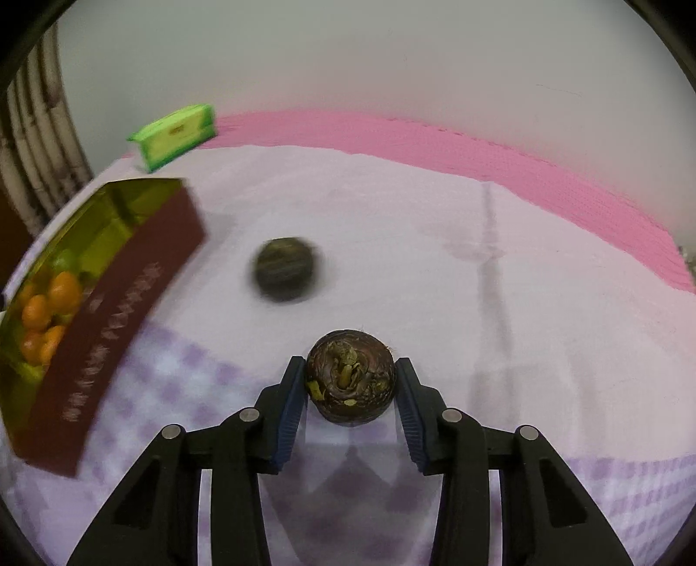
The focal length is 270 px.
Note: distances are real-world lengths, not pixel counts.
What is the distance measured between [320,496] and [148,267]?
163 mm

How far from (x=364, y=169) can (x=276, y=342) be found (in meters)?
0.192

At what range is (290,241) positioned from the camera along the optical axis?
148 millimetres

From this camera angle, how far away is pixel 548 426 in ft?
0.334

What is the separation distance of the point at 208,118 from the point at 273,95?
127 millimetres

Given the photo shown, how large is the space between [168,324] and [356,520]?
0.151m

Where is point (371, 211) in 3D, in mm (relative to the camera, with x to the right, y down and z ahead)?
(17, -65, 202)

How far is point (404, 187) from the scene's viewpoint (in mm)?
225

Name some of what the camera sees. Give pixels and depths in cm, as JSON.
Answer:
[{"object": "tissue box", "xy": [173, 135], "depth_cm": 28.2}, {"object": "pink mat", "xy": [478, 143], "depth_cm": 30.6}, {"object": "dark brown round fruit", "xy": [350, 383], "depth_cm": 10.1}]

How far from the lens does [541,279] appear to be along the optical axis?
0.161m

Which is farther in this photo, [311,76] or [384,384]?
[311,76]

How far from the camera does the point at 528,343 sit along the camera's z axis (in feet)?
0.432

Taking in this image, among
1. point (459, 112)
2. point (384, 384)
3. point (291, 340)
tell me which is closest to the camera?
point (384, 384)

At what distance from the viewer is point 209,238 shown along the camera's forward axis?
186mm

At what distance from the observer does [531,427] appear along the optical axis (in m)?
0.064

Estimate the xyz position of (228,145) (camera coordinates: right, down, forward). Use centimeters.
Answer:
(-17.2, -21.3, 31.0)

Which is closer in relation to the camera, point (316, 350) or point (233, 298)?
point (316, 350)

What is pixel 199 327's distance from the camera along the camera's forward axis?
0.460 ft
